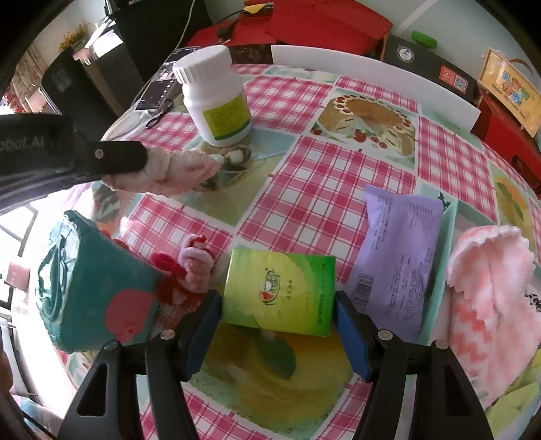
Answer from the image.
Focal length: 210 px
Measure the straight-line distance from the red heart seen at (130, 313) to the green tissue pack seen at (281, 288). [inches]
~4.0 inches
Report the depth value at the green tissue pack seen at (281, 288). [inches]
~4.5 inches
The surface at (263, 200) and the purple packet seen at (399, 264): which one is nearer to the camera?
the purple packet seen at (399, 264)
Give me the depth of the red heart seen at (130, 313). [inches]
~4.2 inches
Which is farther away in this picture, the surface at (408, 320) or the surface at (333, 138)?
the surface at (333, 138)
